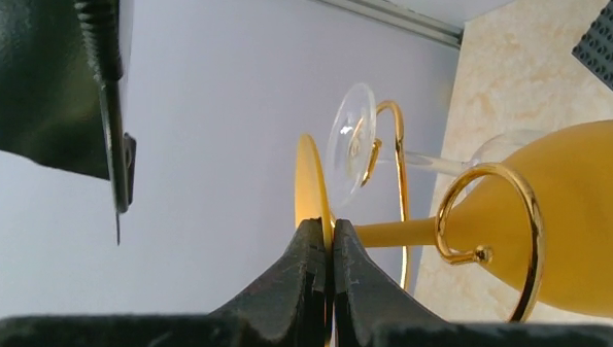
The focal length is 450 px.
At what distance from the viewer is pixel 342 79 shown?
2.547 ft

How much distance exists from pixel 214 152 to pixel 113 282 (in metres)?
0.247

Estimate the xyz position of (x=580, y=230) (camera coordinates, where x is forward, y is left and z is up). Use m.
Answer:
(0.145, -0.093, -0.019)

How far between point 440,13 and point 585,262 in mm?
708

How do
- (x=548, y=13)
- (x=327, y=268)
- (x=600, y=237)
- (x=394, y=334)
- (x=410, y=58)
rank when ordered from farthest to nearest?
1. (x=410, y=58)
2. (x=548, y=13)
3. (x=600, y=237)
4. (x=327, y=268)
5. (x=394, y=334)

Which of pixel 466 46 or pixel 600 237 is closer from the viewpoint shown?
pixel 600 237

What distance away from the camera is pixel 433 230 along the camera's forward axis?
0.160 metres

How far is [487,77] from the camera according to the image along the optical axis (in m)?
0.680

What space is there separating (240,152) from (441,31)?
0.430 meters

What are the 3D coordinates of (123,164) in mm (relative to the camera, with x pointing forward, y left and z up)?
(106, 42, 2)

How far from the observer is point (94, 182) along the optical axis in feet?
2.243

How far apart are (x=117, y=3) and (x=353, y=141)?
18.2cm

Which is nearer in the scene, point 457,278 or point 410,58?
point 457,278

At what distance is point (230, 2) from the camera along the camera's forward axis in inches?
28.32

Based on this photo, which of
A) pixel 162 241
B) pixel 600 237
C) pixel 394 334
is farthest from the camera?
pixel 162 241

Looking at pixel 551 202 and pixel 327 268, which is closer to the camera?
pixel 327 268

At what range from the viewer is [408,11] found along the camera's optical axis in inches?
30.60

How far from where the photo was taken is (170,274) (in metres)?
0.720

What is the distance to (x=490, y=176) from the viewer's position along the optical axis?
0.550ft

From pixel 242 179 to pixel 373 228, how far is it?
59.5cm

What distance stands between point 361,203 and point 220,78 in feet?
1.049

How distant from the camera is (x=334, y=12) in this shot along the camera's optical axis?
766 mm

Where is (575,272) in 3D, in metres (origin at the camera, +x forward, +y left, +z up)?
(0.146, -0.092, -0.034)
